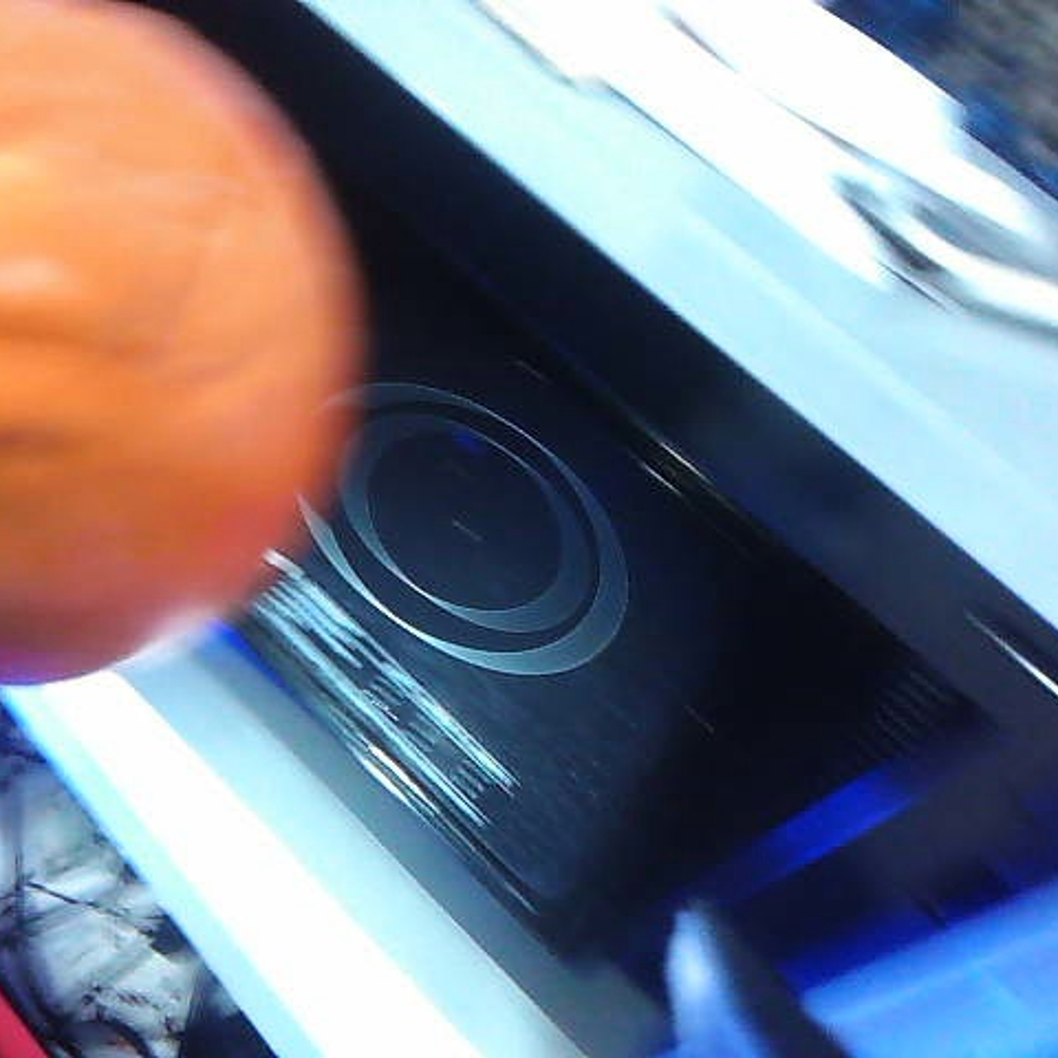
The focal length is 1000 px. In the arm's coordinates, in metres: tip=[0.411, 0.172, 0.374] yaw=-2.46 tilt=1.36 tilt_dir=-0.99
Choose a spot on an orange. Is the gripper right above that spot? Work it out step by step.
Orange: at (3, 331)
Spot straight below the gripper: below the picture
Error right in the picture ≈ -0.042 m
Error up in the picture ≈ 0.026 m
Picture right, in the arm's axes = (cos(yaw), sin(yaw)) = (cos(-2.46), sin(-2.46)) = (-0.777, -0.630)
Picture up, in the arm's axes = (-sin(yaw), cos(yaw)) = (0.630, -0.777)
Move = error right * picture right + error up * picture up = -0.042 * (-0.777, -0.630) + 0.026 * (0.630, -0.777) = (0.049, 0.006) m
Target = tip + move = (0.411, 0.172) + (0.049, 0.006) = (0.460, 0.178) m
Length of the move = sqrt(0.049^2 + 0.006^2) = 0.049 m
Lined up (within 0.02 m)? 0.049 >= 0.02, so no
